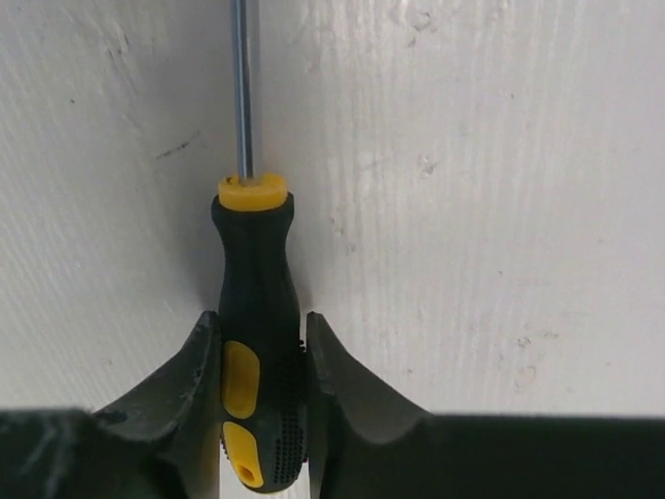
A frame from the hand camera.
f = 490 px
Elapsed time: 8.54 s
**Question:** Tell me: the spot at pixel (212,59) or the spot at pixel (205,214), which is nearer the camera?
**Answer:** The spot at pixel (212,59).

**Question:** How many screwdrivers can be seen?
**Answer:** One

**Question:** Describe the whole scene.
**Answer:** A screwdriver with a black and yellow handle lies over a pale, scuffed surface, its metal shaft running out of the top of the view. Two dark gripper fingers are on either side of its handle. The rest of the surface is bare apart from small marks and scratches.

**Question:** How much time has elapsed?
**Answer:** 8.54 s

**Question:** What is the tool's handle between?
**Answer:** The two dark gripper fingers

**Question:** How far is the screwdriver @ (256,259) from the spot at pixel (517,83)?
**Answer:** Around 79 mm.

